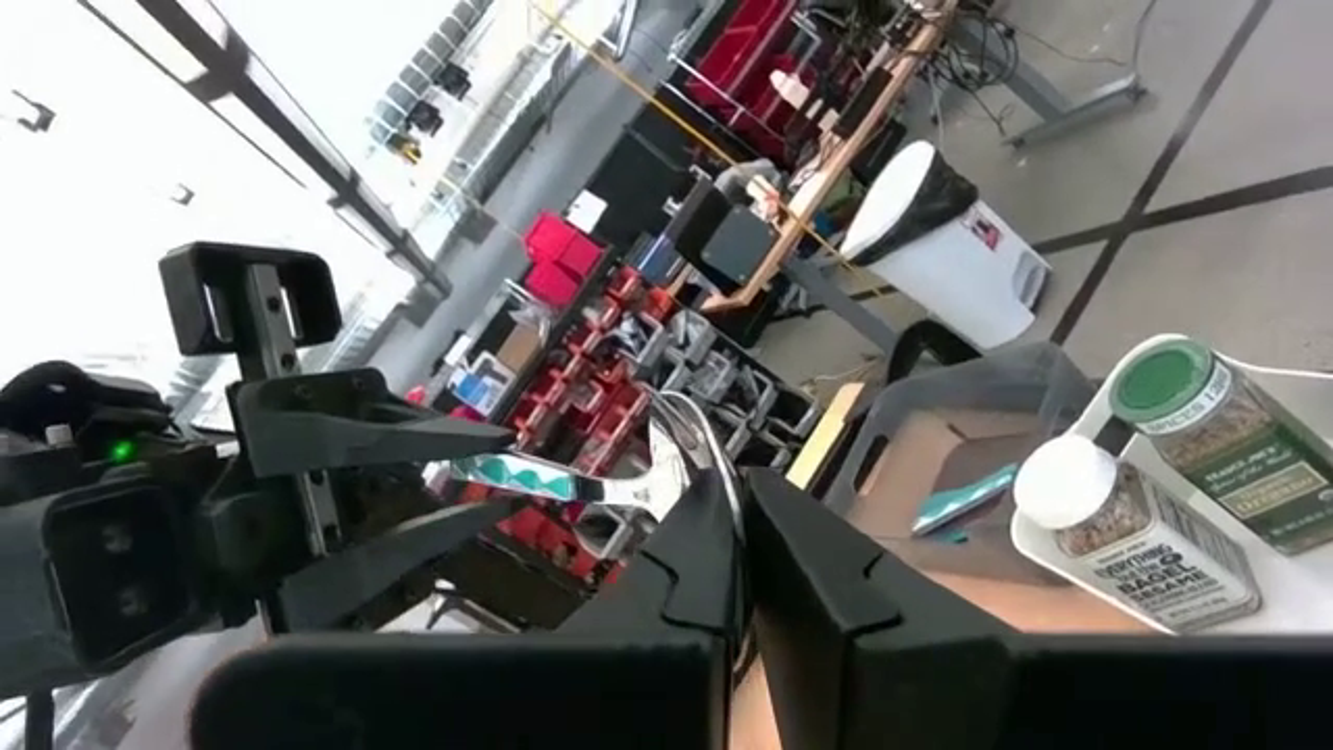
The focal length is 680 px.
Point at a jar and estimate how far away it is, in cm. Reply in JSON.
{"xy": [1223, 434], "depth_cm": 28.0}
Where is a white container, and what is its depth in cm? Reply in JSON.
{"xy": [1294, 580], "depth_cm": 30.3}
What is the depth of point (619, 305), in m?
2.276
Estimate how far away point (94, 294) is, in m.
2.963
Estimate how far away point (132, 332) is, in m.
3.274
